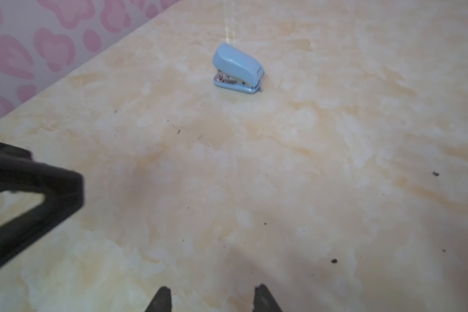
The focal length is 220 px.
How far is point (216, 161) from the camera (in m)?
0.22
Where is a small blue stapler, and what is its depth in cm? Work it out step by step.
Pixel: (240, 70)
Edge pixels: (212, 62), (262, 76)
Size in pixels = sqrt((262 - 212)^2 + (76 - 62)^2) = 52 px
True size ≈ 5.8 cm
Distance from the camera = focal length * true size / size in pixels = 220 * 5.8 / 52 = 24.5 cm
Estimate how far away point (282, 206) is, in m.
0.18
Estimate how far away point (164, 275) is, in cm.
16.9
